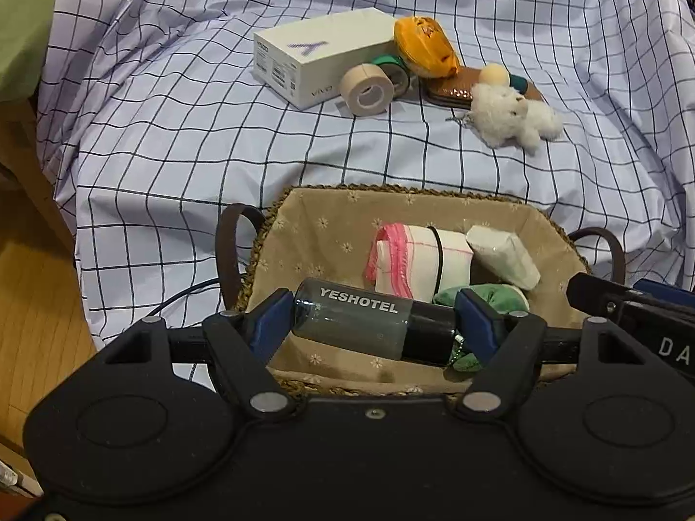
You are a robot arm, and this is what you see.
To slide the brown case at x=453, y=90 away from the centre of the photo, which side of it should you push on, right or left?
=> left
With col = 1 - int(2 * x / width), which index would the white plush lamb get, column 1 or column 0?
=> column 0
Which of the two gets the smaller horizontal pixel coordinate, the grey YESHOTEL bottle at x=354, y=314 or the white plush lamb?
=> the grey YESHOTEL bottle
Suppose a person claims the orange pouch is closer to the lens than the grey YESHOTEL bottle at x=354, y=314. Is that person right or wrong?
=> wrong
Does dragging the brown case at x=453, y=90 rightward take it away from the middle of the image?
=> yes
